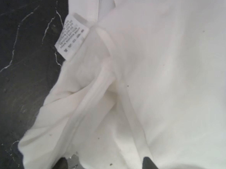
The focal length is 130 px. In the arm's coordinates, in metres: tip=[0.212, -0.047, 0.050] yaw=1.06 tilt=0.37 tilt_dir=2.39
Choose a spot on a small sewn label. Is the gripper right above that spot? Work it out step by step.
Small sewn label: pixel (71, 36)
Spot straight below the gripper: (102, 137)
Offset right in the image ≈ -0.027 m
Offset up in the image ≈ 0.093 m
Image right, in the arm's axes = (cos(yaw), sin(yaw)) = (cos(1.06), sin(1.06)) = (0.489, 0.872)
Image up, in the arm's axes = (-sin(yaw), cos(yaw)) = (-0.872, 0.489)
Move = offset right * image right + offset up * image up = -0.027 * (0.489, 0.872) + 0.093 * (-0.872, 0.489) = (-0.094, 0.022) m
Target = tip + move = (0.212, -0.047) + (-0.094, 0.022) = (0.118, -0.025) m
Distance to move = sqrt((-0.094)^2 + 0.022^2) = 0.097 m
Lined up (within 0.02 m)? 0.097 >= 0.02, so no
